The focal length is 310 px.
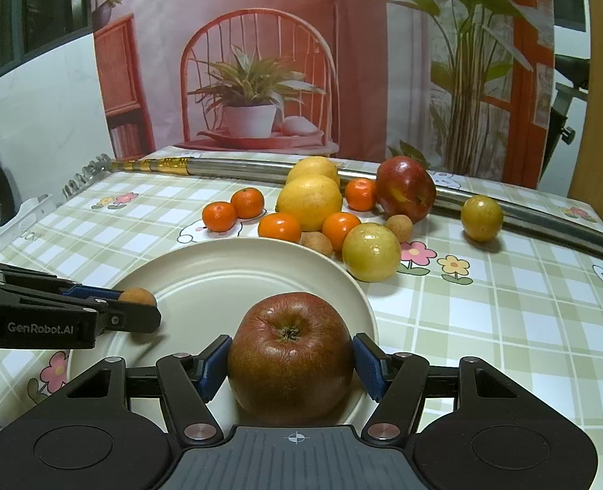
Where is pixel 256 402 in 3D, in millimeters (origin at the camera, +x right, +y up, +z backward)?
(-17, -60, -107)

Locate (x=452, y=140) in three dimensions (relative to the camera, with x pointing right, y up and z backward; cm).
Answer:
(34.3, 24.3, -62.5)

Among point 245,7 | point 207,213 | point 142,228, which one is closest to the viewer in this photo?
point 207,213

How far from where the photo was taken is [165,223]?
0.361 metres

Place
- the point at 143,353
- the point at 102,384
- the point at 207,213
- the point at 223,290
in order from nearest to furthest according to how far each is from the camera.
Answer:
the point at 102,384 → the point at 143,353 → the point at 223,290 → the point at 207,213

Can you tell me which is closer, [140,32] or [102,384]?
[102,384]

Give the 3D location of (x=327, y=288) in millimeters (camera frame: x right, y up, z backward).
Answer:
(19, -32, -227)

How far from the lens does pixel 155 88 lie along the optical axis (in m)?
0.740

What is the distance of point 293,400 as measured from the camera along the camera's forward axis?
104 millimetres

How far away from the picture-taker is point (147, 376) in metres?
0.081

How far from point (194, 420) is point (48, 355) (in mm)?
233

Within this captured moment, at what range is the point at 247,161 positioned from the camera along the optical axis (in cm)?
44.1

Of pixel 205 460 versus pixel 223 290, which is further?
pixel 223 290

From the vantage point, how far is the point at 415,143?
0.663 m

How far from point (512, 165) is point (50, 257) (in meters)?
0.895

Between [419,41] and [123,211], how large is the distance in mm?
651

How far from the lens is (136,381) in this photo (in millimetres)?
79

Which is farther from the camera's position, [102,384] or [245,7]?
[245,7]

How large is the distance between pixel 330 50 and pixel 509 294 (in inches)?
24.08

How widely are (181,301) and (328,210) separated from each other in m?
0.158

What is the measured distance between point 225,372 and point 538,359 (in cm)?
21.5

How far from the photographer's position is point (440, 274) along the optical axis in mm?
255

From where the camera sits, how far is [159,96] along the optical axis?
2.470 ft
